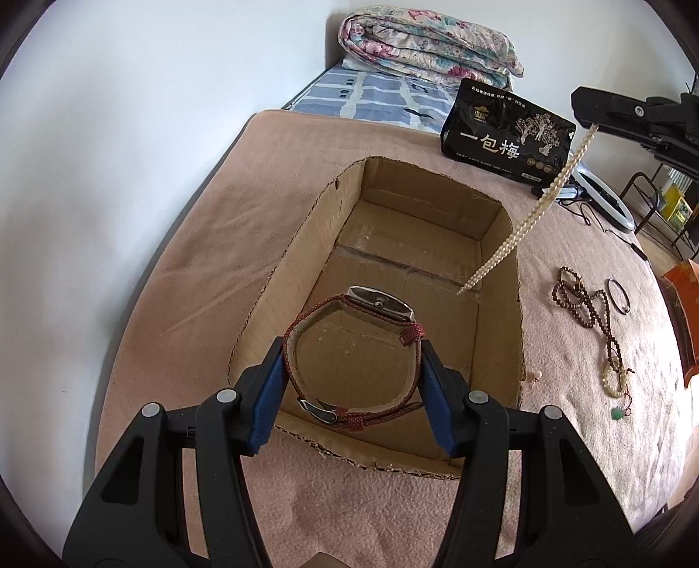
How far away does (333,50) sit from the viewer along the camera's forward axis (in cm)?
83.0

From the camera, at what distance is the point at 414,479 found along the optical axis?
6.09 inches

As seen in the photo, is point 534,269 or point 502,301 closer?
point 502,301

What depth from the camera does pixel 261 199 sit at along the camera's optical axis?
0.997ft

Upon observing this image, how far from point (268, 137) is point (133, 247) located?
0.902 ft

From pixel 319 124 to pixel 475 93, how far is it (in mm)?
271

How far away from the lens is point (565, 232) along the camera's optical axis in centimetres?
34.2

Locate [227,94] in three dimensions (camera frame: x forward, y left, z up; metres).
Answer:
(0.319, 0.191, 0.282)

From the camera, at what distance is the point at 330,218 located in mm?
244

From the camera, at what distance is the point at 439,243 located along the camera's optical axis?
28.0 centimetres

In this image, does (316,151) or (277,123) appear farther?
(277,123)

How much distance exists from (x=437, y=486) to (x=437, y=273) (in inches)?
7.62

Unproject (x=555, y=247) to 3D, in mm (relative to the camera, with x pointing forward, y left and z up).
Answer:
(313, -301, 41)

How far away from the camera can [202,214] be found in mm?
280

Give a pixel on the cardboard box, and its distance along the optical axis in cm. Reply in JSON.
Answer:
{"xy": [503, 271], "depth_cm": 21.8}

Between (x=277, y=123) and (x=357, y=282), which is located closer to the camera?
(x=357, y=282)

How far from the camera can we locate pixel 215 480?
0.137ft

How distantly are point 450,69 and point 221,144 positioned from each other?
92.3 cm
